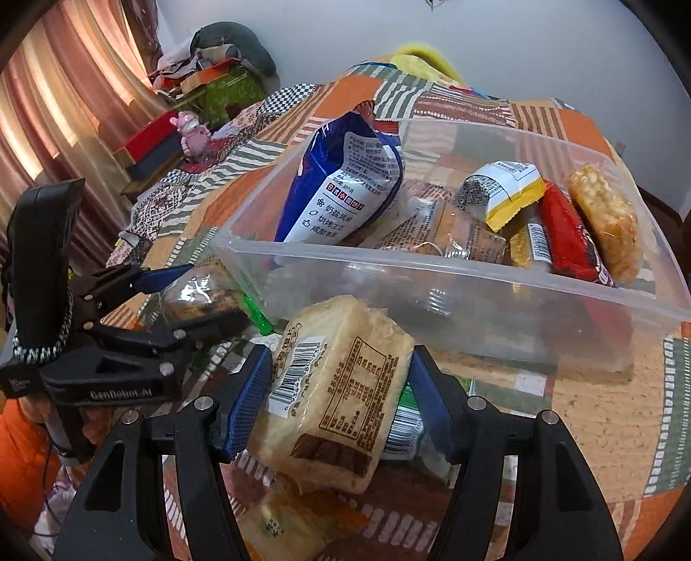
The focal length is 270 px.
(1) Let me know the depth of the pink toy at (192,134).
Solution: Somewhere near 78 cm.
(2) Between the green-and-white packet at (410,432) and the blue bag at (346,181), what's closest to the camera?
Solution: It's the green-and-white packet.
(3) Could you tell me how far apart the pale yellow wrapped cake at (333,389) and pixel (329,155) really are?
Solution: My estimate is 11 cm.
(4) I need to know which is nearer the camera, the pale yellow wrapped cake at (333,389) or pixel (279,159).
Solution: I'd say the pale yellow wrapped cake at (333,389).
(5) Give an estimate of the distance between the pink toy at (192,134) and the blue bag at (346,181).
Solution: About 100 cm.
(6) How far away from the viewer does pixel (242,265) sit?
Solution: Around 12 cm.
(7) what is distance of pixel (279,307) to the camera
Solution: It's roughly 15 cm from the lens.
